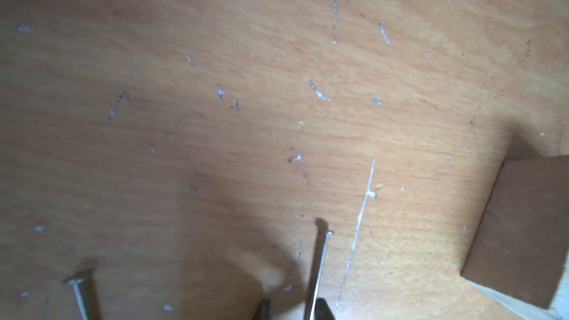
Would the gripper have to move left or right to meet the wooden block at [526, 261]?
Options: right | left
right

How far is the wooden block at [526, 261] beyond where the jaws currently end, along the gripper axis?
0.7 inches

